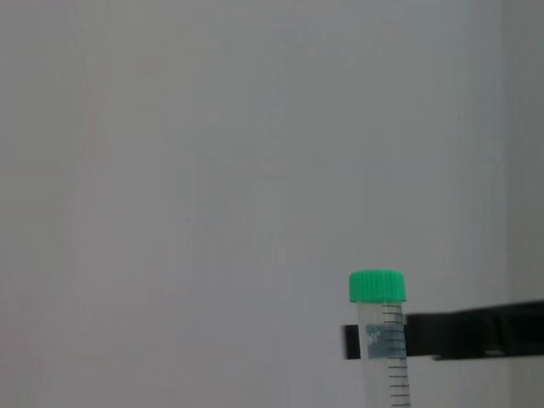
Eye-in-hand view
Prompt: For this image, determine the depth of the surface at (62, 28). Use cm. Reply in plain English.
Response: The range from the camera to the surface at (62, 28) is 38.9 cm.

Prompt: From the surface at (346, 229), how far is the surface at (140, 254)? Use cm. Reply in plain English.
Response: Going straight from the surface at (346, 229) to the surface at (140, 254) covers 21.6 cm.

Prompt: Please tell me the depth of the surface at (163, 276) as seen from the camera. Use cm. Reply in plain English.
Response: The distance between the lens and the surface at (163, 276) is 42.4 cm.

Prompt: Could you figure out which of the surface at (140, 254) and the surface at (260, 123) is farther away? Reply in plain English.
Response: Comparing the surface at (140, 254) with the surface at (260, 123), the object at greater depth is the surface at (260, 123).

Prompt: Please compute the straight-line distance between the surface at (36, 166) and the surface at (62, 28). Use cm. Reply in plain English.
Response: The direct distance between the surface at (36, 166) and the surface at (62, 28) works out to 10.6 cm.

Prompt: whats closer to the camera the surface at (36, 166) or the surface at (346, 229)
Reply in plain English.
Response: Depth-wise, of the surface at (36, 166) and the surface at (346, 229), the nearer is the surface at (36, 166).

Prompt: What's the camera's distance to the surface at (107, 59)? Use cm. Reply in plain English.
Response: Along the camera's viewing axis, the surface at (107, 59) is 41.1 cm out.

